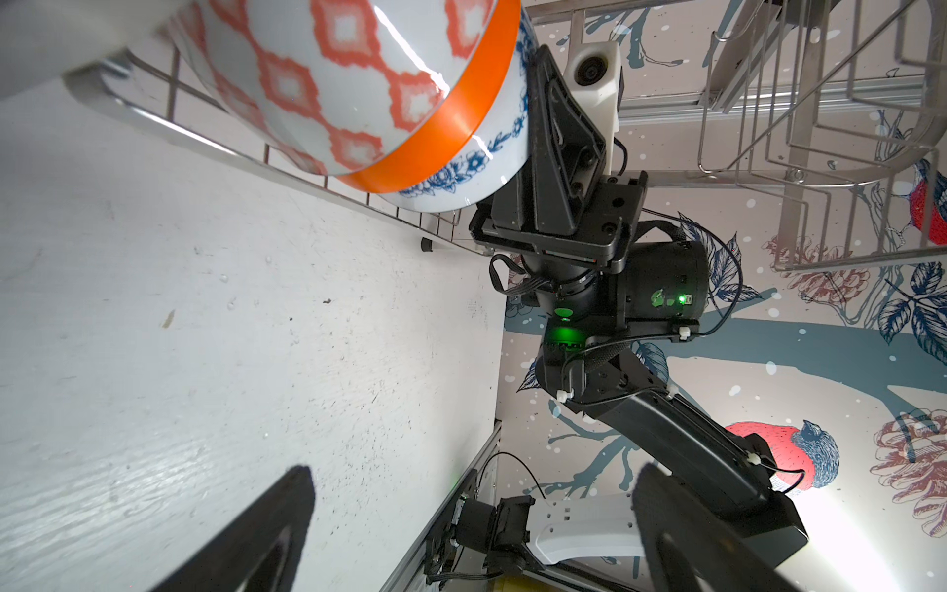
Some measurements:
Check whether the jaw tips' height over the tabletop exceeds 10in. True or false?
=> False
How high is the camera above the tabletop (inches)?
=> The camera is at 7.1in.
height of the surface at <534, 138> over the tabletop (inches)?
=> Its height is 5.9in.
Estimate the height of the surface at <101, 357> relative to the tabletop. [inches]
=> Its height is 0.0in.
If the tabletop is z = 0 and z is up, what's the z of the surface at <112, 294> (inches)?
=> It's 0.0in up.
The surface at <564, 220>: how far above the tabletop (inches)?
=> Its height is 6.5in.
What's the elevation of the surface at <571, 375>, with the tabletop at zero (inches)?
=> Its height is 6.9in.
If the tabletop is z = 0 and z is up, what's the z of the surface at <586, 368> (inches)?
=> Its height is 7.3in.
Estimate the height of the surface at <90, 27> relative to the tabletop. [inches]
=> Its height is 4.0in.
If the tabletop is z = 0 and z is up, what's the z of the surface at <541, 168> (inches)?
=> Its height is 6.1in.
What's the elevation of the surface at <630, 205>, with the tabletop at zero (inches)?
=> Its height is 7.9in.
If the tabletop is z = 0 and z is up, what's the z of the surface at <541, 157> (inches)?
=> Its height is 6.1in.
